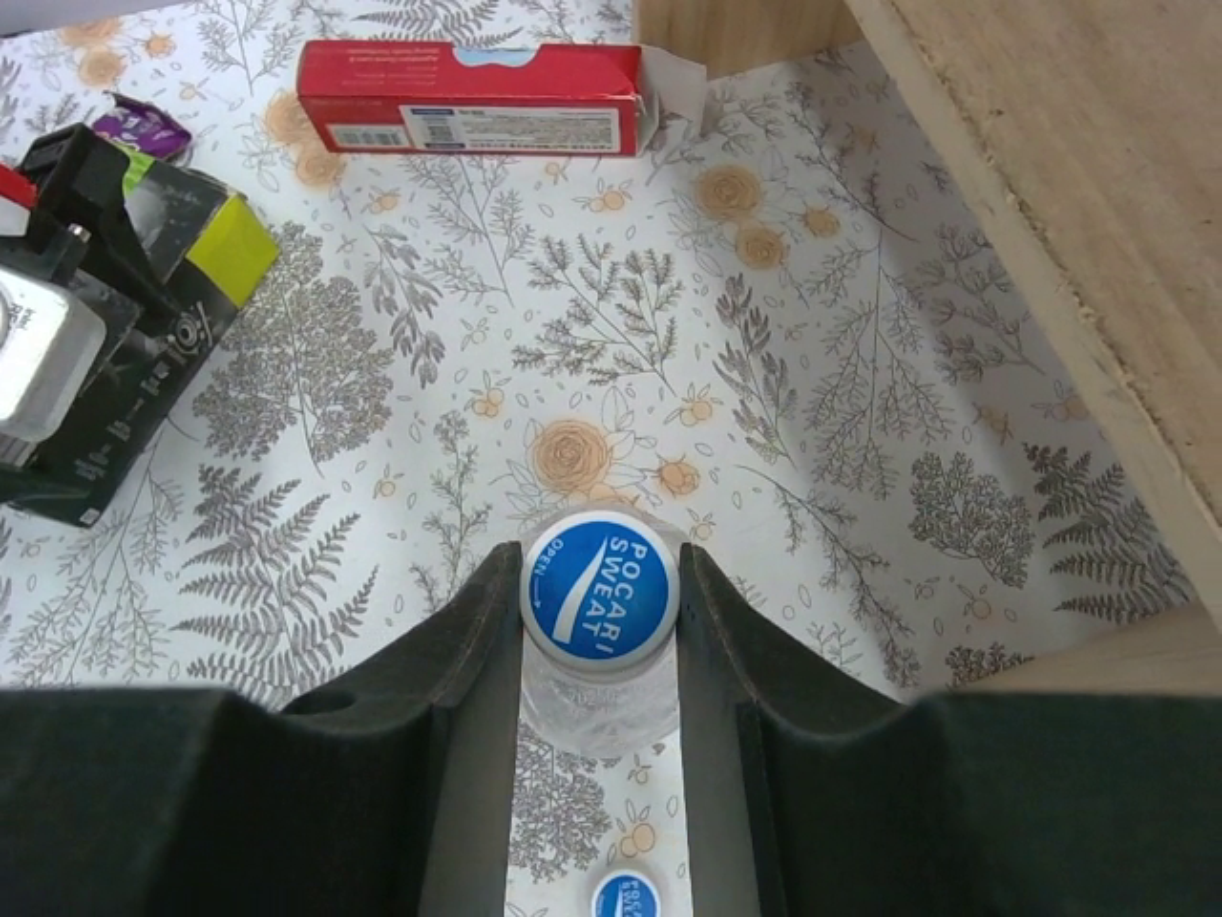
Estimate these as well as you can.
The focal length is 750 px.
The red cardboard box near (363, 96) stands fifty millimetres high.
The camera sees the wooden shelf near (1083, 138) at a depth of one hundred seventy-six millimetres.
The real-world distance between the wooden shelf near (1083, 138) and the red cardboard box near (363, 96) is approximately three hundred fifty-six millimetres.
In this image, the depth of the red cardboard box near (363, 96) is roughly four hundred two millimetres.
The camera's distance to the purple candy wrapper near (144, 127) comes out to four hundred forty-six millimetres.
